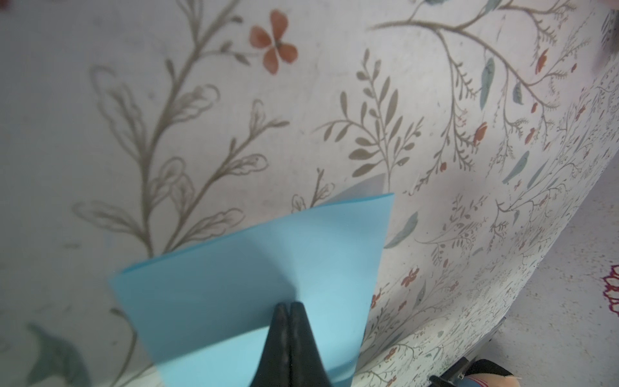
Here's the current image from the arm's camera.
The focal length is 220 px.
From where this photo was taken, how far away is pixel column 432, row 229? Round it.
Roughly 14 cm.

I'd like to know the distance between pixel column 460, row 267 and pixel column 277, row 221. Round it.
Roughly 21 cm.

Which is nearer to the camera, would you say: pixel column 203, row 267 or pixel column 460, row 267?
Pixel column 203, row 267.

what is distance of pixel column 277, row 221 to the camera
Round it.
Roughly 8 cm.

